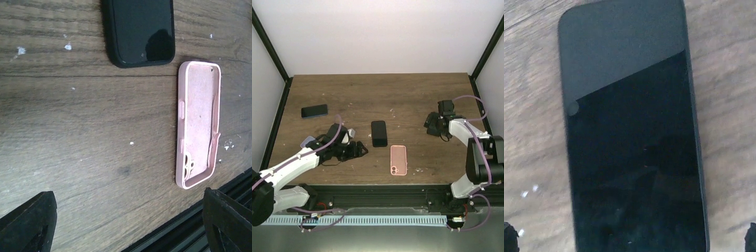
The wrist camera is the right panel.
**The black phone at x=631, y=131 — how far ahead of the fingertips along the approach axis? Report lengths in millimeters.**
50

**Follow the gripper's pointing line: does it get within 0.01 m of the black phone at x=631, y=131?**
no

